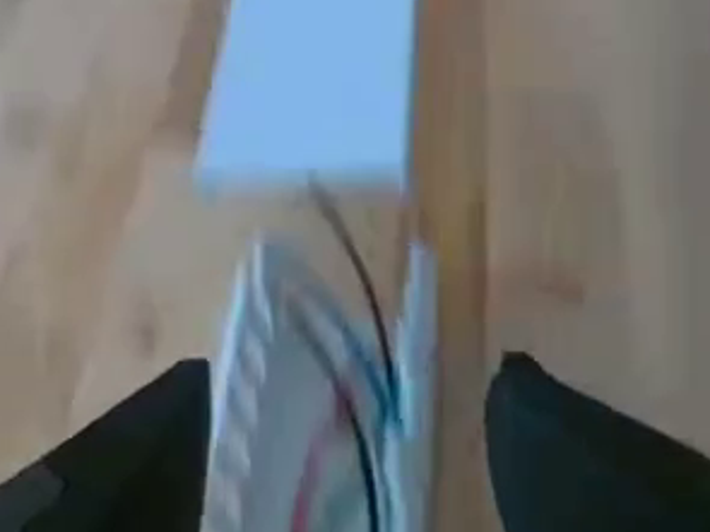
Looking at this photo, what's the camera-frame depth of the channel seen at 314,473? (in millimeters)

226 millimeters

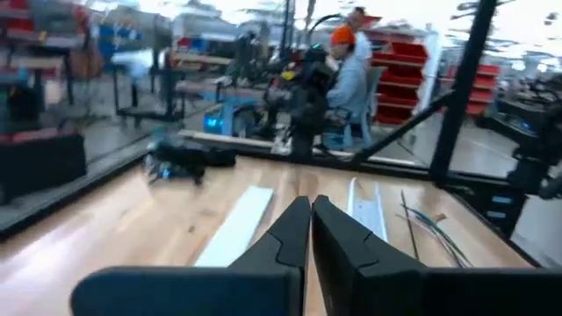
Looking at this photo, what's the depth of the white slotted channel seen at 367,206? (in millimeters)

517 millimeters

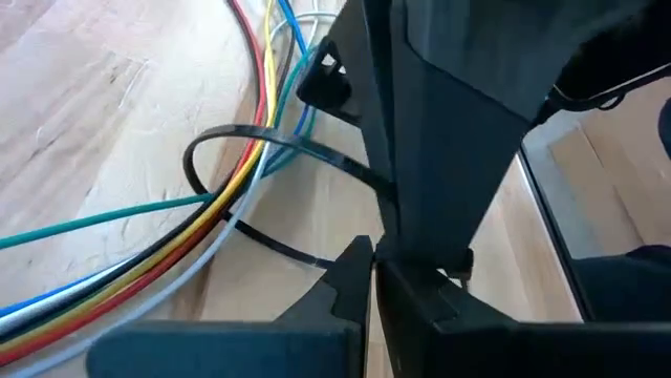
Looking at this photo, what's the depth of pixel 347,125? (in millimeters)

201 millimeters

